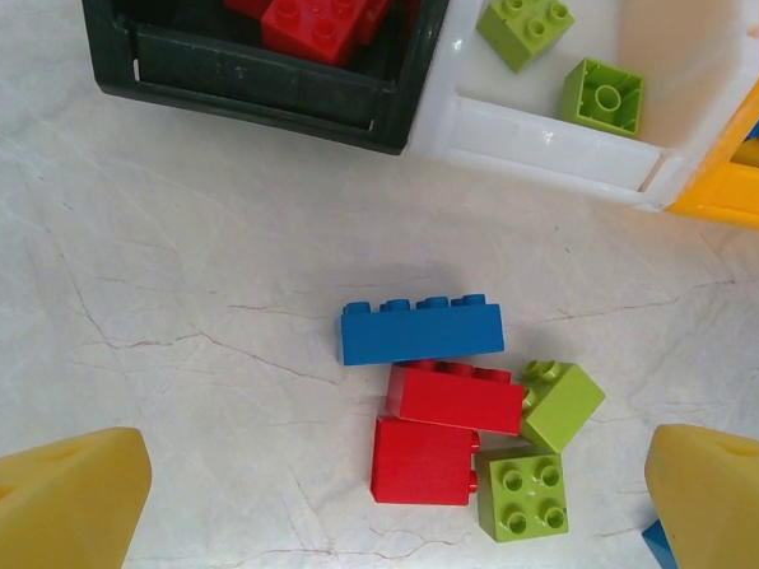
Which lateral direction in the image, right or left, should the black bin at pixel [166, 43] be shifted to align with the gripper?
[a] right [b] left
Answer:
a
relative to the white bin at pixel [673, 21], is the black bin at pixel [166, 43] left or right in the picture?
[a] left [b] right
Answer:
a
To close up the space between the gripper and the blue lego at pixel [434, 330], which way should the gripper move sideways?
[a] left [b] right
Answer:
b
Is the black bin at pixel [166, 43] down or up from the blue lego at pixel [434, 330], going by the image?
[a] up [b] down
Answer:
a
Should the gripper move up or down in the image if it needs to get closer to the white bin at pixel [673, 21]?
[a] up [b] down
Answer:
a
